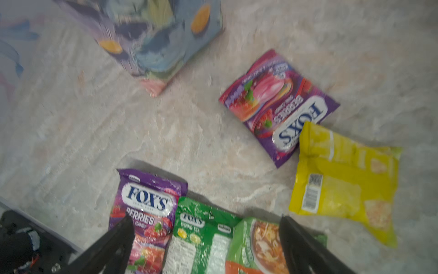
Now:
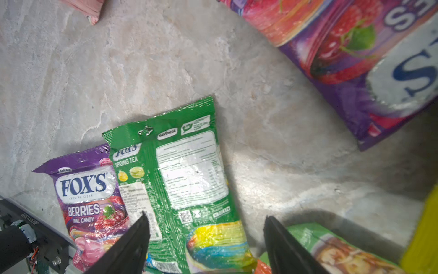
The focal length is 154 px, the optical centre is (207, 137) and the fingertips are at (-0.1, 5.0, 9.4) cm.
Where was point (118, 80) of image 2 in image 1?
[160, 125]
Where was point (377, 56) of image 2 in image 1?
[273, 130]
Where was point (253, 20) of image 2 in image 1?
[232, 111]
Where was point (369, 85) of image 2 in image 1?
[273, 140]
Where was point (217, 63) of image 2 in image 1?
[215, 124]
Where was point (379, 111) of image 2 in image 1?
[278, 150]
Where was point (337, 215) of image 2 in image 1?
[271, 202]
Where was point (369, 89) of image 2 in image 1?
[273, 141]
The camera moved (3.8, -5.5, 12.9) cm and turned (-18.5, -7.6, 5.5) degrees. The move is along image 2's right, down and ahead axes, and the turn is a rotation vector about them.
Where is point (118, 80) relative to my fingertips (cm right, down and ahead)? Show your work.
Match in image 1: (160, 125)
Lens distortion: small
Without the rotation = (160, 125) rotated by (18.5, 7.6, -5.5) degrees = (176, 77)
Disparity in x = 176 - 118 = 58 px
Pixels from centre = 176 - 207 = -31 px
Depth = (focal length · move right - pixels from centre · move ahead) / disparity = (154 · 3.8 - (-31) · 12.9) / 58 = (585.2 - (-399.9)) / 58 = 985.1 / 58 = 17.0 cm
Right of the camera ≈ -9.8 cm
Down from the camera ≈ -5.9 cm
From the fingertips = (right, down, depth) - fingertips = (-9.8, -5.9, 17.0) - (-0.1, 5.0, 9.4) = (-9.7, -10.9, 7.6) cm
Between the fingers? no
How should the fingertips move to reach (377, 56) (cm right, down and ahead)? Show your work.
Match in image 1: (273, 130)
Lens distortion: small
Without the rotation = (273, 130) rotated by (18.5, 7.6, -5.5) degrees = (302, 66)
Disparity in x = 302 - 377 = -75 px
Pixels from centre = 302 - 207 = 95 px
Depth = (focal length · move right - pixels from centre · move ahead) / disparity = (154 · 3.8 - 95 · 12.9) / (-75) = (585.2 - 1225.5) / (-75) = -640.3 / (-75) = 8.5 cm
Right of the camera ≈ 9.4 cm
Down from the camera ≈ -4.2 cm
From the fingertips = (right, down, depth) - fingertips = (9.4, -4.2, 8.5) - (-0.1, 5.0, 9.4) = (9.5, -9.2, -0.9) cm
Between the fingers? no
